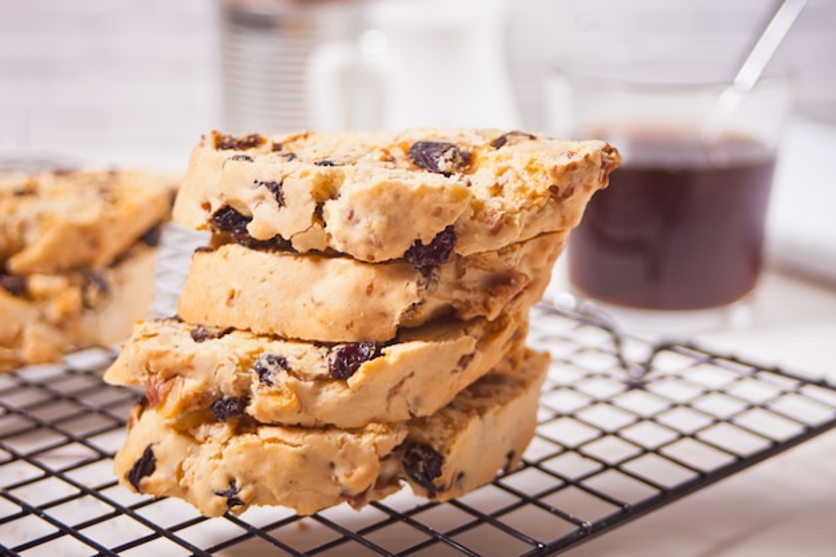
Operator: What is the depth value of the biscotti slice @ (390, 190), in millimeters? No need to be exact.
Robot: approximately 378mm
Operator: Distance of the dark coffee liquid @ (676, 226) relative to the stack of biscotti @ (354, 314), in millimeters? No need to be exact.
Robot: approximately 205mm
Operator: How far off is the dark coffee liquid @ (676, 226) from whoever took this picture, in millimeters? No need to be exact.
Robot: approximately 568mm
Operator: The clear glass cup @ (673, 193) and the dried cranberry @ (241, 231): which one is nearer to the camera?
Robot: the dried cranberry
